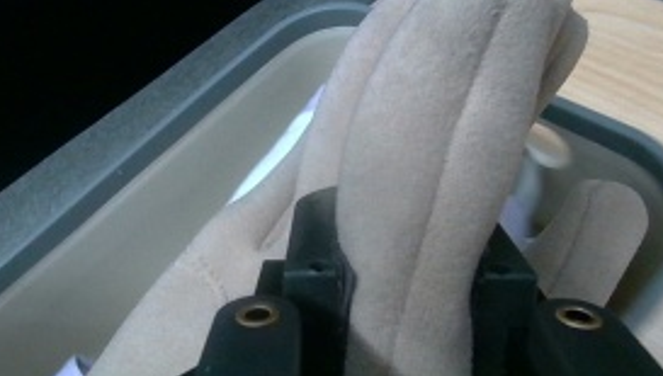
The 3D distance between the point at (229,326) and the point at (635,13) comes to 33.5 cm.
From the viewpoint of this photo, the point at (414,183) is 8.0 cm away.
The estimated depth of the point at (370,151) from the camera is 8.3 cm.
